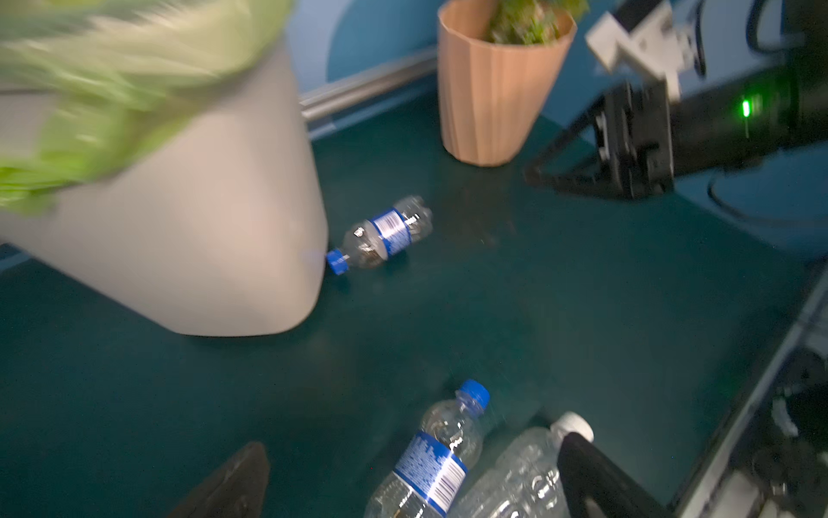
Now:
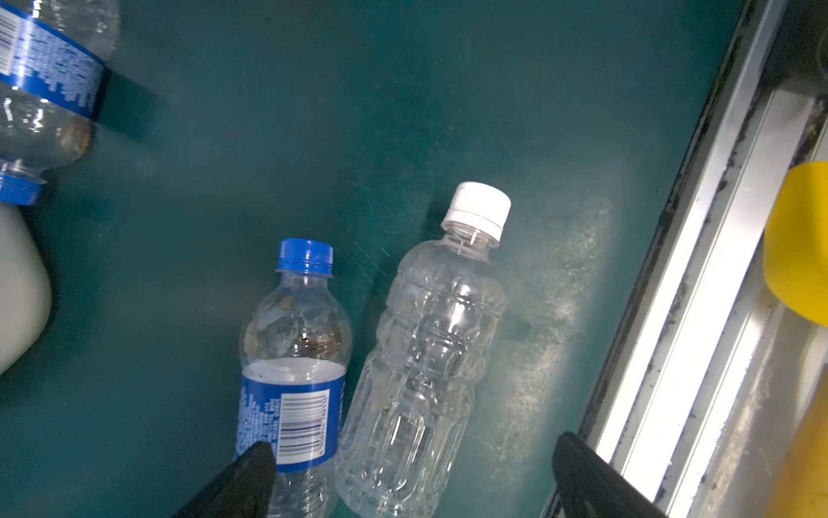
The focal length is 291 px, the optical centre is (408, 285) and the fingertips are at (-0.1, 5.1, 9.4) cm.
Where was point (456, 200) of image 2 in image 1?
[562, 416]
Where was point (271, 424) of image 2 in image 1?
[437, 470]
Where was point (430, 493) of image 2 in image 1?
out of view
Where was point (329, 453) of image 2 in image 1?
[446, 513]
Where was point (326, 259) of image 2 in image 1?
[485, 399]
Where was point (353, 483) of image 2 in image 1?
out of view
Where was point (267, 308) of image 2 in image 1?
[446, 407]
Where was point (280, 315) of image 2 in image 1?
[452, 417]
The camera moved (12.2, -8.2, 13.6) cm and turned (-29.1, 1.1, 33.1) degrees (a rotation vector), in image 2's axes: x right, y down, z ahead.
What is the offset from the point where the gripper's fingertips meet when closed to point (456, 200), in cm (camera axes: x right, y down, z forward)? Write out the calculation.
Same point in image 1: (562, 416)
Lens distortion: small
Without the rotation = (562, 416) rotated by (29.1, -1.1, -33.1) degrees = (556, 168)
Shift in x = 556 - 456 = 100 px
Pixels from centre = 556 - 408 = 148 px
Depth = (focal length * move right - pixels from centre * move ahead) / shift = (291 * 12.2 - 148 * 13.6) / 100 = (3550.2 - 2012.8) / 100 = 1537.4 / 100 = 15.4 cm
Right of the camera: about 2.6 cm
Down from the camera: about -4.2 cm
From the fingertips = (right, down, depth) - fingertips = (2.6, -4.2, 15.4) - (-0.1, 5.1, 9.4) = (2.7, -9.3, 6.0) cm
Between the fingers? no
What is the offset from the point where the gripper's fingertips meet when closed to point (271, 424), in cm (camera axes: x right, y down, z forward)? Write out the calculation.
Same point in image 1: (437, 470)
Lens distortion: small
Without the rotation = (437, 470) rotated by (29.1, -1.1, -33.1) degrees = (472, 273)
Shift in x = 472 - 271 = 201 px
Pixels from centre = 472 - 408 = 64 px
Depth = (focal length * move right - pixels from centre * move ahead) / shift = (291 * 12.2 - 64 * 13.6) / 201 = (3550.2 - 870.4) / 201 = 2679.8 / 201 = 13.3 cm
Right of the camera: about -6.3 cm
Down from the camera: about 5.9 cm
From the fingertips = (right, down, depth) - fingertips = (-6.3, 5.9, 13.3) - (-0.1, 5.1, 9.4) = (-6.2, 0.8, 3.9) cm
Between the fingers? no
